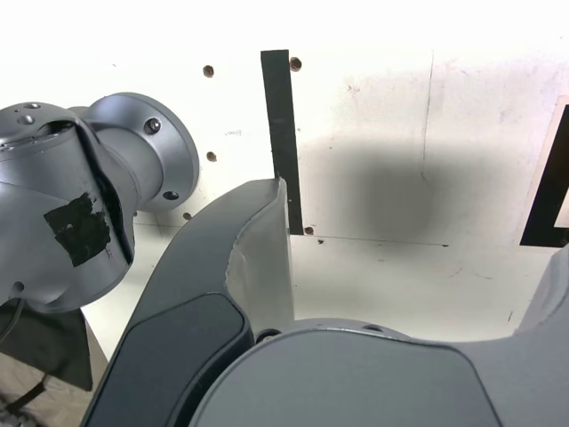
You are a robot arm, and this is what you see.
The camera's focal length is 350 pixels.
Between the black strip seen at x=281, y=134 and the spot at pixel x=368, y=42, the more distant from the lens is the black strip seen at x=281, y=134.
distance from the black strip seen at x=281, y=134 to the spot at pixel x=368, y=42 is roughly 9 cm
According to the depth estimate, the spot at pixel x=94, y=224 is 21 cm from the camera.
